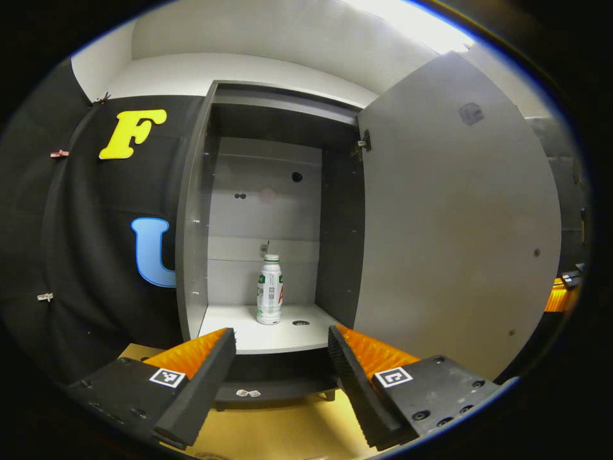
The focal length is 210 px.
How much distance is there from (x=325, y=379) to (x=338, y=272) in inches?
14.59

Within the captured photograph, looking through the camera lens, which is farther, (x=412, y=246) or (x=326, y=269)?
(x=326, y=269)

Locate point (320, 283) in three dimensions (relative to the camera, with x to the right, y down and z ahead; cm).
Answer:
(4.8, 19.8, 64.2)

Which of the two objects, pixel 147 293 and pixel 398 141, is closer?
pixel 398 141

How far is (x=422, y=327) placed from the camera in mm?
244

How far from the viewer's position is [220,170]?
0.580 metres

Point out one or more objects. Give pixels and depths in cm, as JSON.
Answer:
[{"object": "cabinet shelf", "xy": [263, 335], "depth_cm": 40.8}]

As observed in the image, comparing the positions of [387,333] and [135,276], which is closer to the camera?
[387,333]

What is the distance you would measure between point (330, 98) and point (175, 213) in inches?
27.19

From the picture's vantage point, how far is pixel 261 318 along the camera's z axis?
476 millimetres

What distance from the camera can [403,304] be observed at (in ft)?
0.964

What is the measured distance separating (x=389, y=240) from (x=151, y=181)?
844 mm

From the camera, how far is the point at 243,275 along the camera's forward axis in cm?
59.3

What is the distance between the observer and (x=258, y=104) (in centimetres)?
35.5

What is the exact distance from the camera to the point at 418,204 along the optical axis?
11.23 inches

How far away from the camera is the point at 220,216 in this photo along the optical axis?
57.7 cm

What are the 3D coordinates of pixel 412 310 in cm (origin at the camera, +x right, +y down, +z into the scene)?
(17.3, 14.2, 27.3)

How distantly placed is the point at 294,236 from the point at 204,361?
56.4cm
